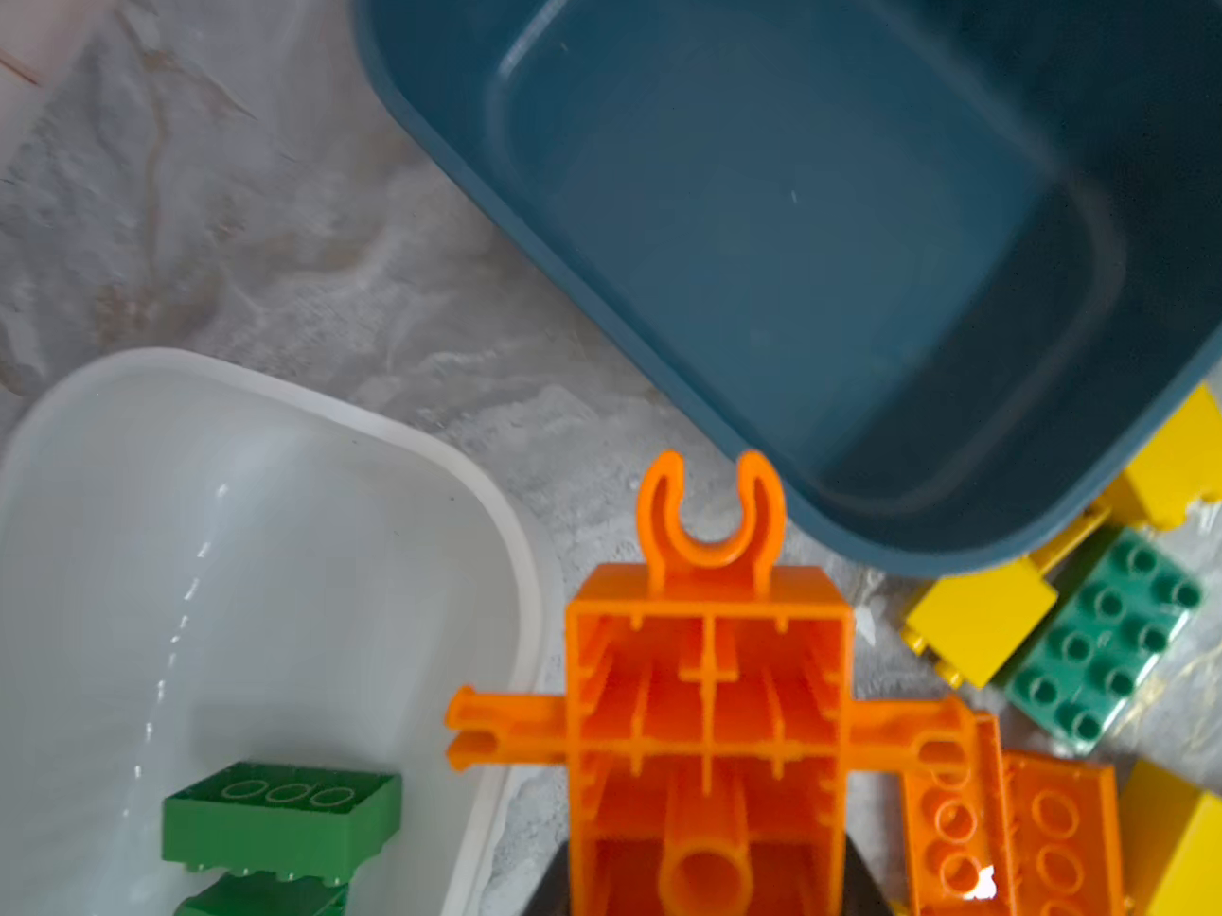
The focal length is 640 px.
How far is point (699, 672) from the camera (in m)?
0.07
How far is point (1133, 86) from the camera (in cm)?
18.4
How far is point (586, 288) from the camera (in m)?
0.17
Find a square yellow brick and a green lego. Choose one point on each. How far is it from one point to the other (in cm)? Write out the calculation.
Square yellow brick: at (1208, 861), depth ≈ 18.3 cm
Green lego: at (1132, 597), depth ≈ 19.9 cm
Gap across the image ≈ 7.0 cm
Depth gap = 19.9 - 18.3 = 1.6 cm
Distance = √(gap across the image² + depth gap²) = √(7.0² + 1.6²) = 7.2 cm
